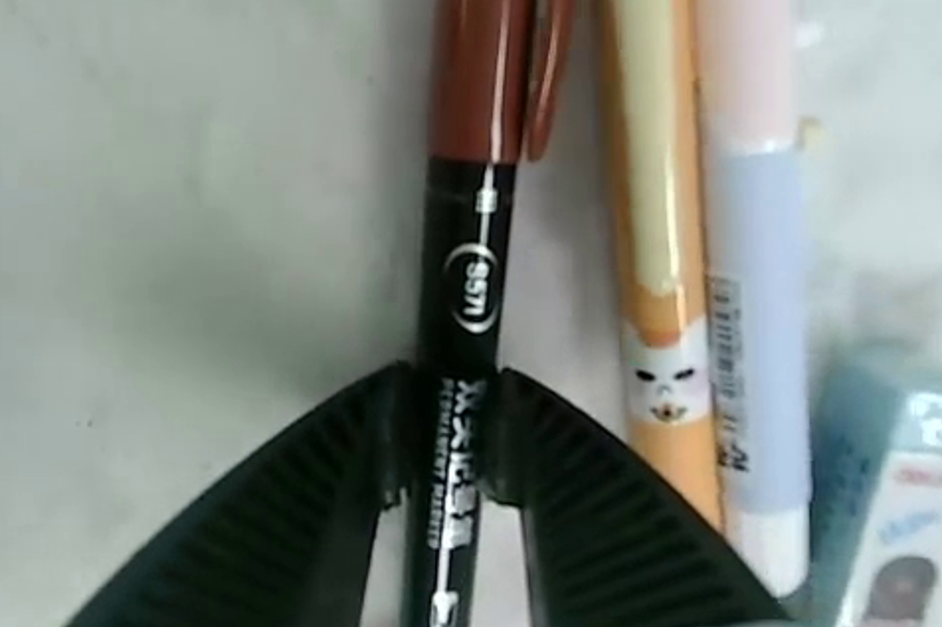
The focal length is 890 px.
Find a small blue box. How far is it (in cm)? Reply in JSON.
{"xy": [897, 568], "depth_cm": 11.5}
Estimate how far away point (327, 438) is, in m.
0.107
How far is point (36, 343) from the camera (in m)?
0.115
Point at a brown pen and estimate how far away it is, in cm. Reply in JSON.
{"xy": [481, 34], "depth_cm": 10.3}
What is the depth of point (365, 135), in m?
0.113
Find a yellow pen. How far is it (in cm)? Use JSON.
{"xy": [656, 194], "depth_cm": 11.0}
